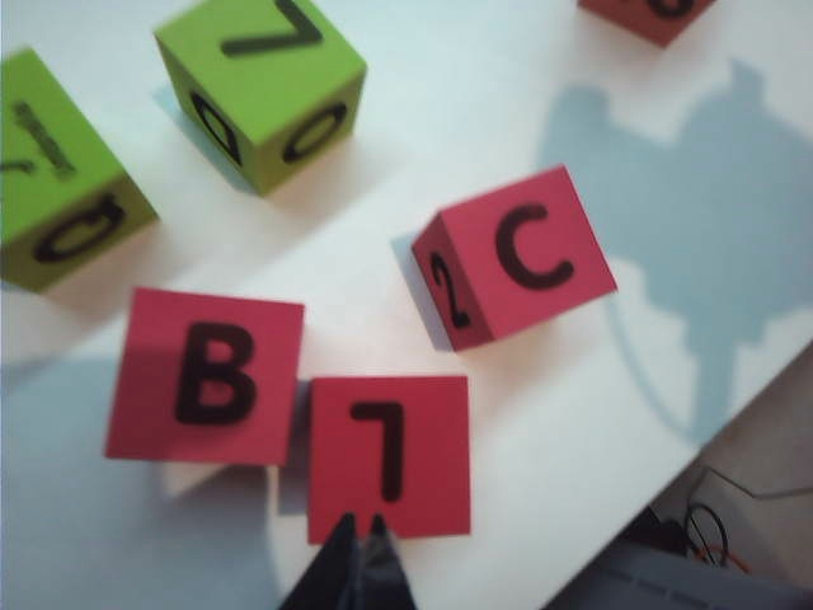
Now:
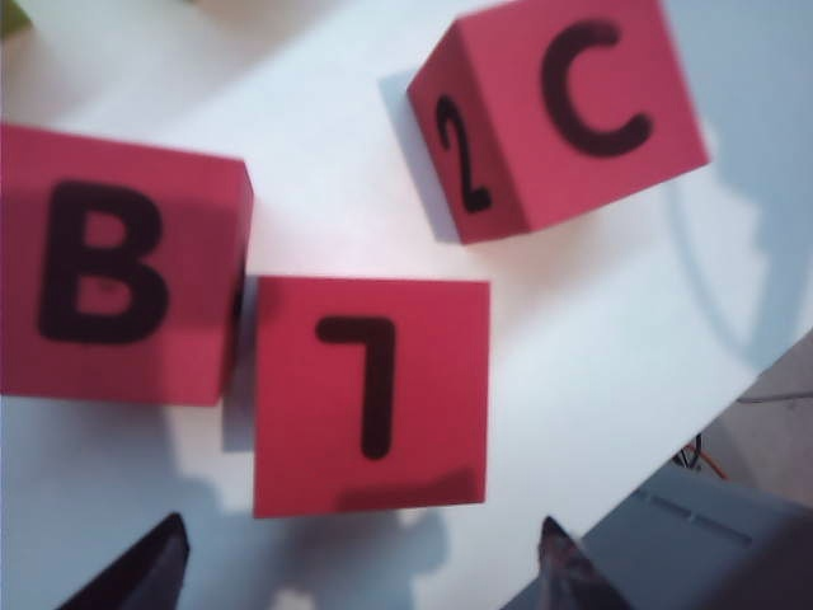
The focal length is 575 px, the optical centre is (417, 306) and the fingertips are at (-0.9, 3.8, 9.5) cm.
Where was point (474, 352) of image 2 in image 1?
[458, 425]
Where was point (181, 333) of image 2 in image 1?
[263, 416]
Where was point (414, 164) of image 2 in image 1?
[418, 297]
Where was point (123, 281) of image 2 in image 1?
[228, 383]
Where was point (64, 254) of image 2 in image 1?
[193, 368]
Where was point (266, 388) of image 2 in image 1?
[317, 451]
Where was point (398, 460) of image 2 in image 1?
[407, 502]
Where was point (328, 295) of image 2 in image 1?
[357, 388]
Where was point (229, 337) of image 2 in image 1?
[291, 421]
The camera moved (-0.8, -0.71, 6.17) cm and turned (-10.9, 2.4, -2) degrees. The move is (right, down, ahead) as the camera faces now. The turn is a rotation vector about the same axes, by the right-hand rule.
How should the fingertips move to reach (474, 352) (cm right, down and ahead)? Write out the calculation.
Match in image 1: (458, 425)
Lens distortion: small
Without the rotation = (458, 425) rotated by (10.9, -2.4, 2) degrees = (431, 315)
Parallax in x = 431 - 474 = -43 px
Pixels from centre = 431 - 417 = 14 px
Depth = (focal length × move right - pixels from centre × move ahead) / parallax = (575 × (-0.8) - 14 × 6.17) / (-43) = (-460 - 86.38) / (-43) = -546.38 / (-43) = 12.7 cm
Right of the camera = (x - centre x) × depth / focal length = (474 - 417) × 12.7 / 575 = 1.3 cm
Down from the camera = (y - centre y) × depth / focal length = (352 - 306) × 12.7 / 575 = 1.0 cm
From the fingertips = (right, down, depth) - fingertips = (1.3, 1.0, 12.7) - (-0.9, 3.8, 9.5) = (2.2, -2.8, 3.2) cm
Would the fingertips close on that exact spot? no
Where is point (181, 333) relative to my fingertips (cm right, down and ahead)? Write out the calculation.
Match in image 1: (263, 416)
Lens distortion: small
Without the rotation = (263, 416) rotated by (10.9, -2.4, 2) degrees = (238, 300)
Parallax in x = 238 - 181 = 57 px
Pixels from centre = 238 - 417 = -179 px
Depth = (focal length × move right - pixels from centre × move ahead) / parallax = (575 × (-0.8) - (-179) × 6.17) / 57 = (-460 - (-1104.43)) / 57 = 644.43 / 57 = 11.3 cm
Right of the camera = (x - centre x) × depth / focal length = (181 - 417) × 11.3 / 575 = -4.6 cm
Down from the camera = (y - centre y) × depth / focal length = (333 - 306) × 11.3 / 575 = 0.5 cm
From the fingertips = (right, down, depth) - fingertips = (-4.6, 0.5, 11.3) - (-0.9, 3.8, 9.5) = (-3.7, -3.3, 1.8) cm
Would the fingertips close on that exact spot? no
